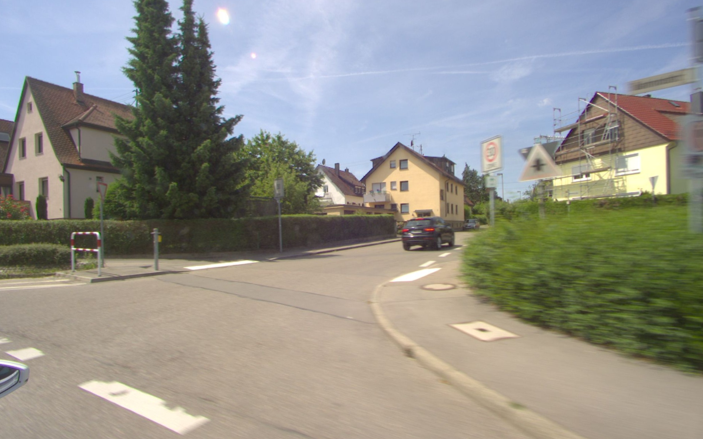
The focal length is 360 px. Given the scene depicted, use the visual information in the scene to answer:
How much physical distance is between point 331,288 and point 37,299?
6.09 metres

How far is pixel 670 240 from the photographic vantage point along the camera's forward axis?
3661 mm

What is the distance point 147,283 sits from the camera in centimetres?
951

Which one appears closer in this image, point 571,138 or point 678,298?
point 678,298

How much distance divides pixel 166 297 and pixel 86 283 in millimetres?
3719

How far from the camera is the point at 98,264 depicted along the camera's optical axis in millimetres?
12767

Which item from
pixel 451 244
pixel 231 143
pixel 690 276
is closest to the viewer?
pixel 690 276

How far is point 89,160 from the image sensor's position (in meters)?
23.5

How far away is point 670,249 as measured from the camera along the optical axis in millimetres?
3537

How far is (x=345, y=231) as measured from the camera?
76.7ft

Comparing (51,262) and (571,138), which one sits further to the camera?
(571,138)

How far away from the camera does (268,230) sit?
17298mm

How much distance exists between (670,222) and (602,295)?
1109 millimetres

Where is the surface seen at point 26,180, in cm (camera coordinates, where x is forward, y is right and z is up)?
(2509, -2239, 257)

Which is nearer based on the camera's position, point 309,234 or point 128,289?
point 128,289

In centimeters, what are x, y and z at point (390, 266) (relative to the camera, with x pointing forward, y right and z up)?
(1182, 127, -149)

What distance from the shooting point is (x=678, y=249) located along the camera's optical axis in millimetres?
3528

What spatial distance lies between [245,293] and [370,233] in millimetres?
19053

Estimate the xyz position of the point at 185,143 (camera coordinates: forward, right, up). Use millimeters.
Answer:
(16312, -7427, 3256)

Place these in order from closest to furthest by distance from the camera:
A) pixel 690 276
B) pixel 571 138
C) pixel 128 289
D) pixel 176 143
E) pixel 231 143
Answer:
pixel 690 276, pixel 128 289, pixel 176 143, pixel 231 143, pixel 571 138

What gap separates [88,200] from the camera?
2147cm

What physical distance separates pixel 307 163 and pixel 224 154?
934 centimetres

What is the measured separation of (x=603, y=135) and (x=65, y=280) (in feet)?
112
